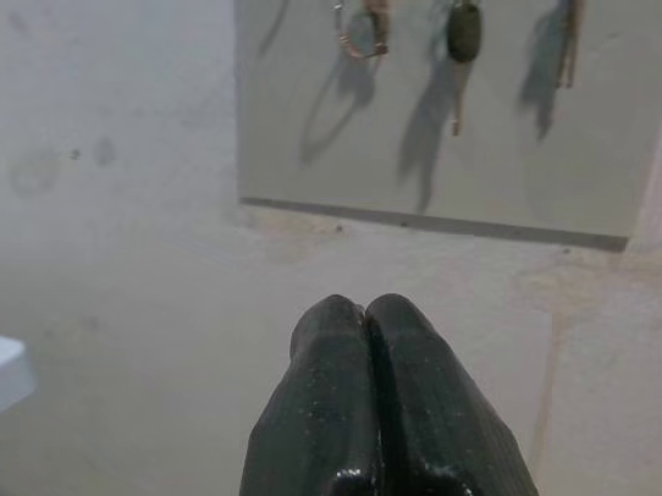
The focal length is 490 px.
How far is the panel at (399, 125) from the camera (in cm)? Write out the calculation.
Real span: about 29.3 cm
Endpoints: (237, 125), (660, 125)
Span in the image = 660 - 237 = 423 px
Distance = focal length * real span / span in the image = 490 * 29.3 / 423 = 33.9 cm
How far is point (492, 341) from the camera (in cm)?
38.2
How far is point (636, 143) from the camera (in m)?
0.299
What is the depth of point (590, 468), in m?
0.389
